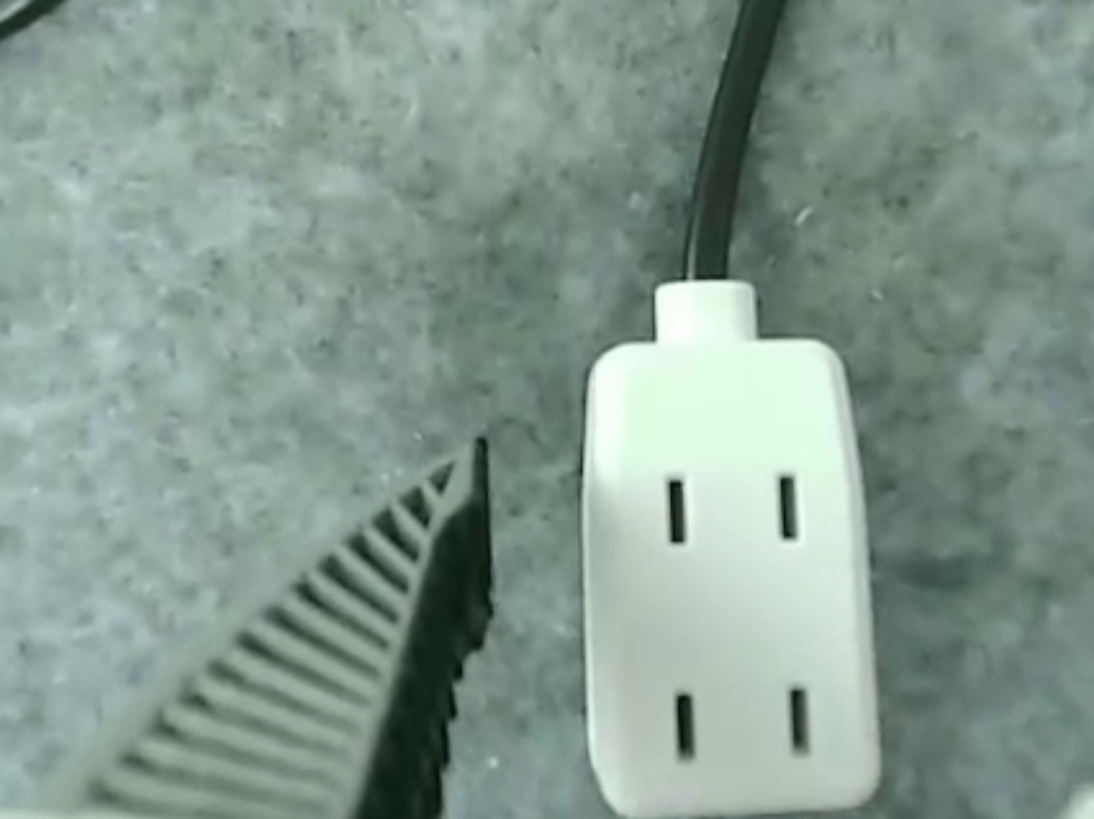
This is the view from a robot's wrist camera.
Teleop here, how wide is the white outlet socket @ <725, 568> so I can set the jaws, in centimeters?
2.7 cm.
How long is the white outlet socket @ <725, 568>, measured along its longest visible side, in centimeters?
4.9 cm.
